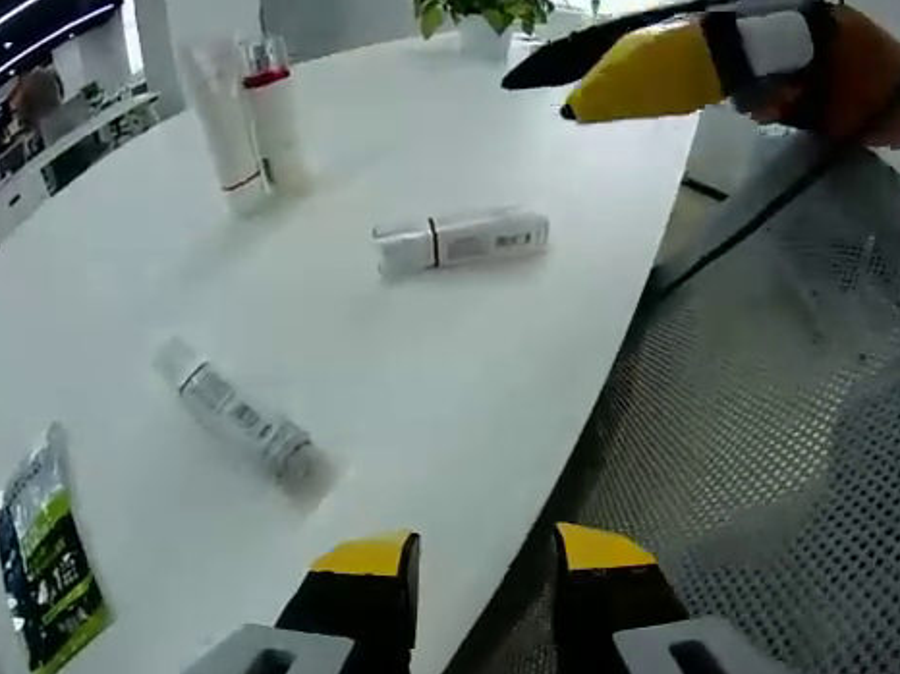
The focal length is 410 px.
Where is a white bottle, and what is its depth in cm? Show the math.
Location: (503, 232)
Endpoints: (382, 252), (547, 224)
Size in the image = √((547 - 382)² + (252 - 224)²) = 167 px
Actual size ≈ 11.6 cm
Depth = focal length · actual size / size in the image = 410 · 11.6 / 167 = 28.5 cm
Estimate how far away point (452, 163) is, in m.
0.393
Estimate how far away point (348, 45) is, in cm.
231.4
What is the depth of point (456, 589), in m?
0.147
